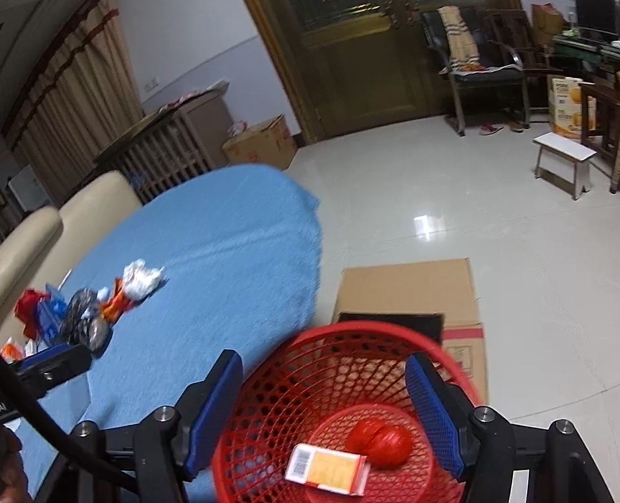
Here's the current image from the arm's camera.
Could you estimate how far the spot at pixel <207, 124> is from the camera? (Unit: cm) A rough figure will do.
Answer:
216 cm.
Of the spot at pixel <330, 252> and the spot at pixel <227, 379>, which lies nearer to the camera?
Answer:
The spot at pixel <227, 379>.
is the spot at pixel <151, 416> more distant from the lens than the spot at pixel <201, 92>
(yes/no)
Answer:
No.
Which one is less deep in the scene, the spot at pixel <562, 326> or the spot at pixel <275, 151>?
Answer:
The spot at pixel <562, 326>.
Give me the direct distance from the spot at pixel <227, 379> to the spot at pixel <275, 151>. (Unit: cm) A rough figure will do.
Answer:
234 cm.
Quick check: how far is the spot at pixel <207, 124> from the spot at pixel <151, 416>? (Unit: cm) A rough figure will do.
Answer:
248 cm.
